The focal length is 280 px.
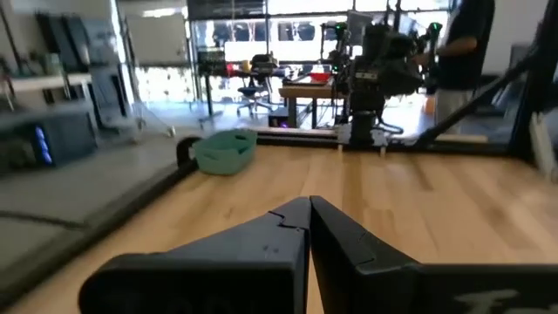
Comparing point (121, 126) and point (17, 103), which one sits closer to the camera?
point (17, 103)

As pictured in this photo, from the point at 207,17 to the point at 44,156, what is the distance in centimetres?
297.3

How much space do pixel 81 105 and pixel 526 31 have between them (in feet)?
17.517

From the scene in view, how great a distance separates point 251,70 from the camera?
4413mm

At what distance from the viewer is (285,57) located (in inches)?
177.81

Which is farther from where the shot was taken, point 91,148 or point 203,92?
point 203,92

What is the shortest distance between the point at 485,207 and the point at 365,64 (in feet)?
1.070

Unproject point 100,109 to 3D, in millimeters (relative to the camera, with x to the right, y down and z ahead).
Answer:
(-2502, -697, 3869)

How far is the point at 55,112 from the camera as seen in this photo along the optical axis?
2922 millimetres

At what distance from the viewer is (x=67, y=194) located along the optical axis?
243.9cm

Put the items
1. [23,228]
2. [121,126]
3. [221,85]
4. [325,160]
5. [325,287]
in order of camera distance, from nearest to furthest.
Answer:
[325,287], [325,160], [23,228], [121,126], [221,85]

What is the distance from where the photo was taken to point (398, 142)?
727 millimetres

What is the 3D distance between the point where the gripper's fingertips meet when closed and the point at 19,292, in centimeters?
36.9

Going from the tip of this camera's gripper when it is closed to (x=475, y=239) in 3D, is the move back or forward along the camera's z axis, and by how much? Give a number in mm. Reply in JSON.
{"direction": "forward", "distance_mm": 274}

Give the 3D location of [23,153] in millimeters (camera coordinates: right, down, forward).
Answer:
(-2717, -73, 2945)

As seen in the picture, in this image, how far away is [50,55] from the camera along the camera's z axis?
3041 mm

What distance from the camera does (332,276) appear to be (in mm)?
73

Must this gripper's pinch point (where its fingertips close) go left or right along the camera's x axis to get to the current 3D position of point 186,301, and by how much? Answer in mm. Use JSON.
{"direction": "left", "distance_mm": 22}

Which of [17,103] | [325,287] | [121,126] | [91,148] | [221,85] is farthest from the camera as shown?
[221,85]

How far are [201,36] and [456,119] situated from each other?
4.589m

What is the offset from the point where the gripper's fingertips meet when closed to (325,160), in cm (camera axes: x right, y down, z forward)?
(9.4, -1.9, 56.5)

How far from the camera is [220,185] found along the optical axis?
1.833ft

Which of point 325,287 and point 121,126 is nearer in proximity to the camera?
point 325,287

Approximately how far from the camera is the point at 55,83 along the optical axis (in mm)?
2943

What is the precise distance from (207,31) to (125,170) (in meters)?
2.694

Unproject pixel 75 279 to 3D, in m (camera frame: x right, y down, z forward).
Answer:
(-0.240, 0.139, 0.325)

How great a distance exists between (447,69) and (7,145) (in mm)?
4162
